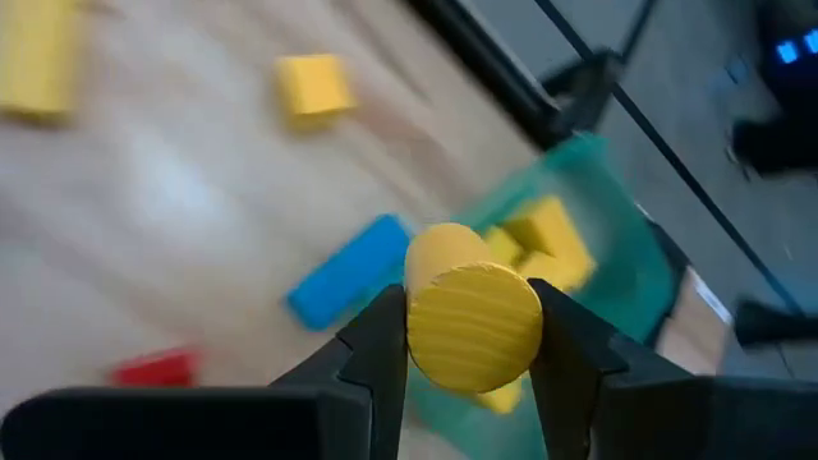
1. Vertically in the frame, which direction is the blue block at column 334, row 286 from the red block at column 166, row 368: down or up?
up
2. Would carrying the blue block at column 334, row 286 to the yellow cylinder at column 473, row 311 move it farther from the camera or closer to the camera?
closer
3. To be at the red block at column 166, row 368, must the yellow cylinder at column 473, row 311 go farther from the camera or closer to it?
farther
4. which way does the blue block at column 334, row 286 need to move to get to the yellow cylinder at column 473, row 311? left or right?
right
5. To get to the blue block at column 334, row 286, must the red block at column 166, row 368 move right or left in the picture?
right
